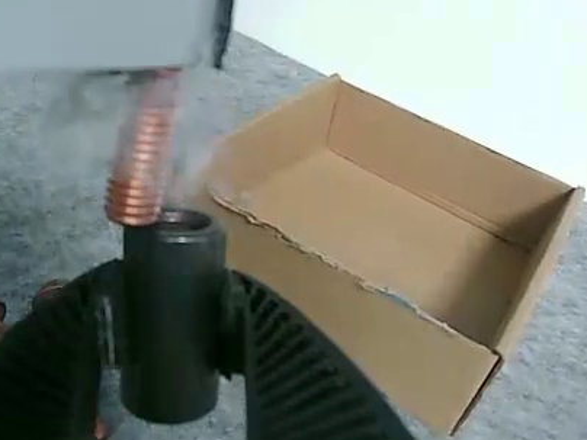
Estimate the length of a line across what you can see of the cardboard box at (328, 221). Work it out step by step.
Actual size ≈ 14.7 cm
Edge pixels: (212, 164), (526, 318)
Apparent size = √((526 − 212)² + (318 − 164)²) = 350 px
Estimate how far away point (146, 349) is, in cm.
11.3
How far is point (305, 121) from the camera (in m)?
0.379
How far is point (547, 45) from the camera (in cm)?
41.7
